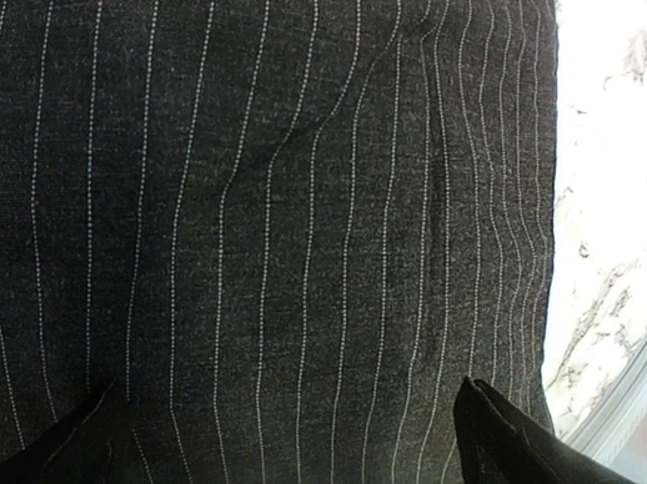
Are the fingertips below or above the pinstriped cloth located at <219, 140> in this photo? Below
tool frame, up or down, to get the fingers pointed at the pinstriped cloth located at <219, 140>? Up
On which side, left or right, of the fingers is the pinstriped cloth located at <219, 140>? Left
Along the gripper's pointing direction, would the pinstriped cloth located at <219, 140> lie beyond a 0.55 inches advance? Yep
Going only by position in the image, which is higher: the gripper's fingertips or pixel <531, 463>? The gripper's fingertips
